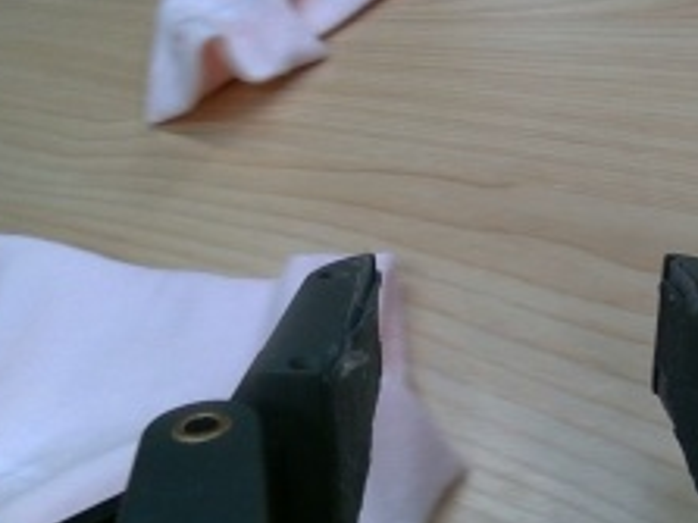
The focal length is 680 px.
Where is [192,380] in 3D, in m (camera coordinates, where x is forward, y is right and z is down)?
(0.171, -0.036, 0.029)

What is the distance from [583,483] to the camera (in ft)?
0.41

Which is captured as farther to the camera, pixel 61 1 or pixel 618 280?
pixel 61 1

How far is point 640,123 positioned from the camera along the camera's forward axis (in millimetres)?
177

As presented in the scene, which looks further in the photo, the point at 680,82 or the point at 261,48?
the point at 261,48

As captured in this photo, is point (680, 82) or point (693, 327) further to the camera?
point (680, 82)

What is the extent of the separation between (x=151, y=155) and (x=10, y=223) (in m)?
0.05

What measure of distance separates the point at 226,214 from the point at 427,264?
70mm

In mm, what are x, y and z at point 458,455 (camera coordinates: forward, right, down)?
(138, 23, 40)

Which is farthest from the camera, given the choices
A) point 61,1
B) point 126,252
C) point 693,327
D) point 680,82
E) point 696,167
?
point 61,1

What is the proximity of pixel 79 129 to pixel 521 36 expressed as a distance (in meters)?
0.17

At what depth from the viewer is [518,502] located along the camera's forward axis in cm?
12.7

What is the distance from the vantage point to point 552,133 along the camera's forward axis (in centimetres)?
18.7

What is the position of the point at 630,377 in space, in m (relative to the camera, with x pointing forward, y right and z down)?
(0.133, 0.059, 0.024)

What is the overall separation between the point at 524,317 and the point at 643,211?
0.136ft

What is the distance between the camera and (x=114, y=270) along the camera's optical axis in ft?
0.68

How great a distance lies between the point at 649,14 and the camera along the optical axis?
0.20 m

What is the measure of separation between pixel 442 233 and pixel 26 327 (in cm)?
11.6

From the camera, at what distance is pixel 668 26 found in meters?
0.20

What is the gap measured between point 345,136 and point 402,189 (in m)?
0.03

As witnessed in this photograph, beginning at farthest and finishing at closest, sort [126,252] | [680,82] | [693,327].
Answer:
[126,252], [680,82], [693,327]

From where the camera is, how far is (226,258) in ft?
0.66

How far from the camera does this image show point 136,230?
0.22m
